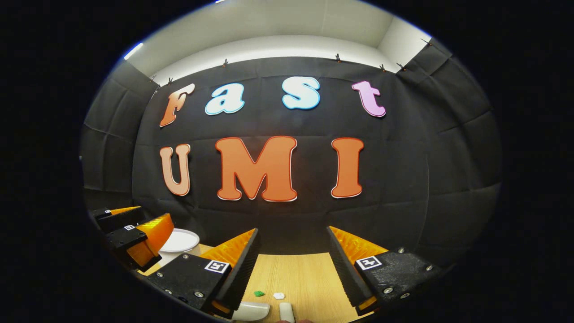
Find the depth of the surface at (356, 100). Answer: From the lens, the surface at (356, 100) is about 54.9 centimeters away.
Can you tell how far the surface at (399, 232) is from the camera? Answer: The z-distance from the camera to the surface at (399, 232) is 56.6 centimeters.
how far away is the surface at (214, 227) from the camera in this shot Answer: The surface at (214, 227) appears at a camera distance of 54.5 centimeters.
What is the true 3D distance from the surface at (399, 232) to the surface at (214, 227)? Answer: The surface at (214, 227) lies at a distance from the surface at (399, 232) of about 101.1 centimeters.
Give the depth of the surface at (323, 195) relative to the camera. Answer: The surface at (323, 195) sits 55.1 centimeters from the camera.
